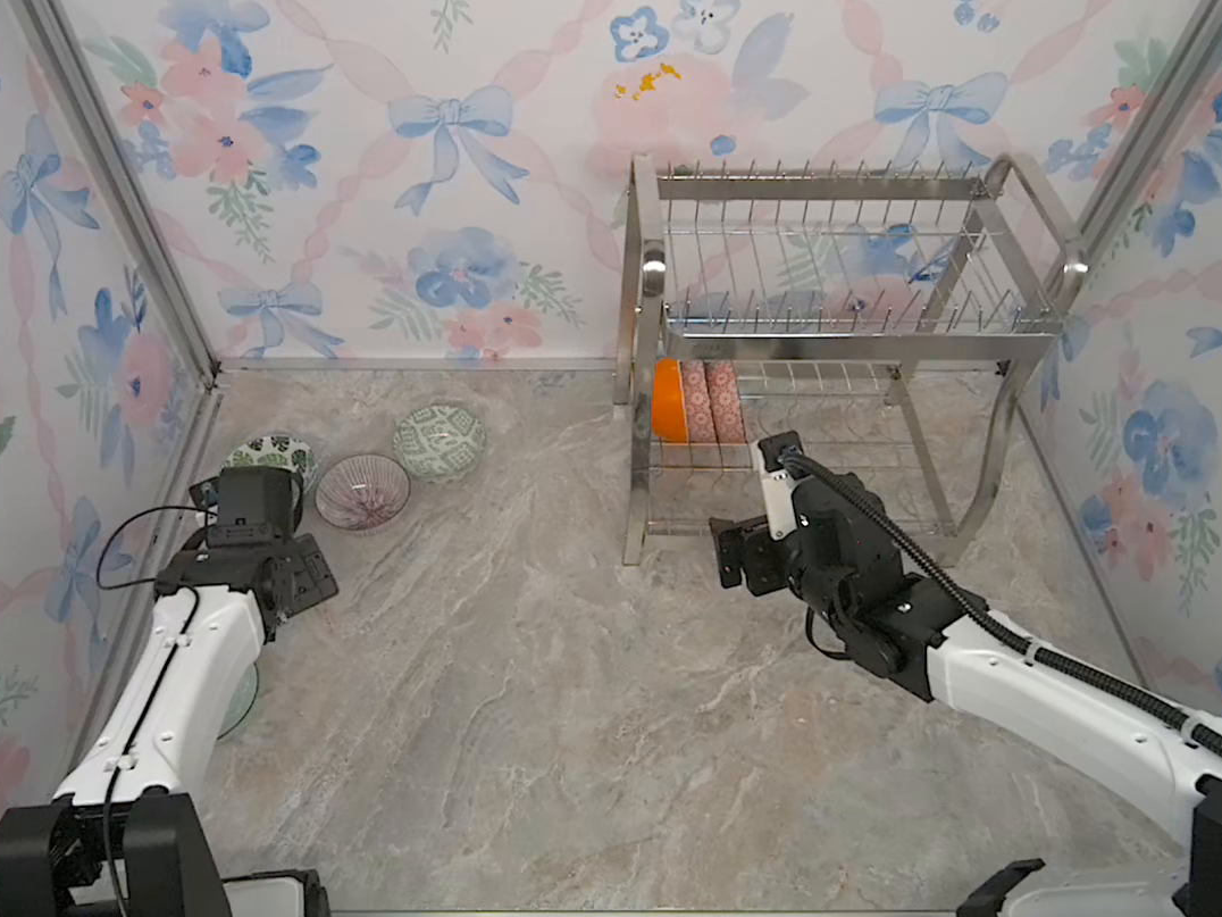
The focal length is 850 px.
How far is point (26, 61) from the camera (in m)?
0.87
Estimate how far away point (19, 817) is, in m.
0.42
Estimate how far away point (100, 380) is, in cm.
100.7
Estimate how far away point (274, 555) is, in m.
0.64
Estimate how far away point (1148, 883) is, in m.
0.53
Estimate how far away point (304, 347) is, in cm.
124.3
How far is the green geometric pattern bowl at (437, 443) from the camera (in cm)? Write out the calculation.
Real size ≈ 11.3 cm
Opposite edges: (406, 412), (468, 474)
Size in the image = sqrt((468 - 406)^2 + (474 - 412)^2) = 88 px
Distance from the camera = focal length * real size / size in the image = 850 * 11.3 / 88 = 109.1 cm
